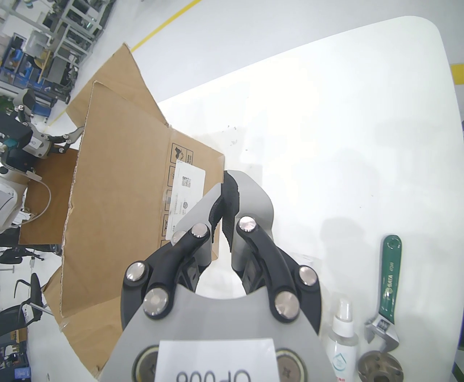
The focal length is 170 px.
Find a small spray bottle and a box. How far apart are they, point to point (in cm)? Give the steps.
Small spray bottle: pixel (342, 342), depth ≈ 20.6 cm
Box: pixel (111, 189), depth ≈ 19.0 cm
Offset in the image plane ≈ 34.7 cm
Depth offset = 20.6 − 19.0 = 1.6 cm
Distance = √(offset in the image plane² + depth offset²) = √(34.7² + 1.6²) = 34.7 cm
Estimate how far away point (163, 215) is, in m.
0.262
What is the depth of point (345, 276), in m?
0.244
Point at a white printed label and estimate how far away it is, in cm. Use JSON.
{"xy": [189, 178], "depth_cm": 30.5}
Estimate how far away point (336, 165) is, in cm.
27.3
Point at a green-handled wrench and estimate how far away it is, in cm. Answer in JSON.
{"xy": [382, 325], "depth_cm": 20.3}
